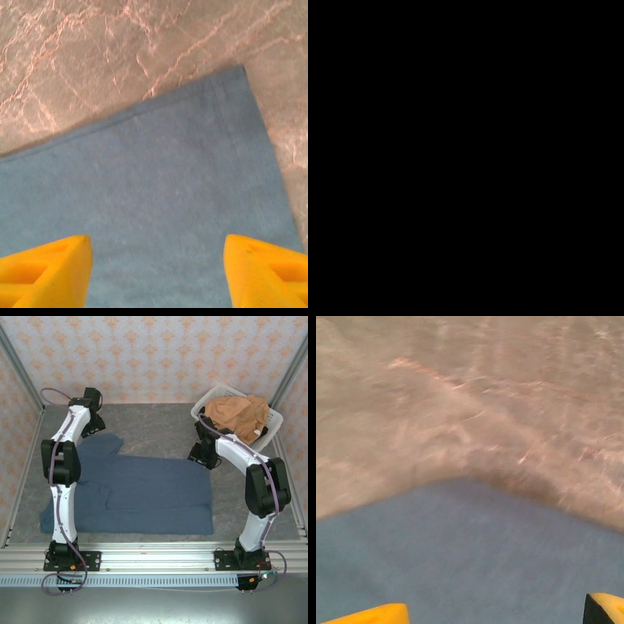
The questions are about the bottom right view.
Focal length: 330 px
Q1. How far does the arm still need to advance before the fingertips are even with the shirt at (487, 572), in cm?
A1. roughly 5.6 centimeters

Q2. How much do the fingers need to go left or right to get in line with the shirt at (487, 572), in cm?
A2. left by 0.4 centimeters

